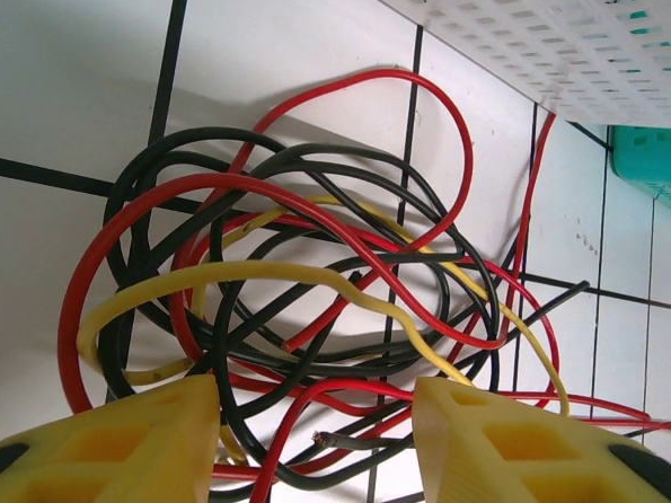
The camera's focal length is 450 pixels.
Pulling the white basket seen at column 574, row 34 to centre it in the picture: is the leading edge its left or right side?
left
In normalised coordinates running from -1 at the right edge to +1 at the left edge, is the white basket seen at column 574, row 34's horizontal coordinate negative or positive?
negative
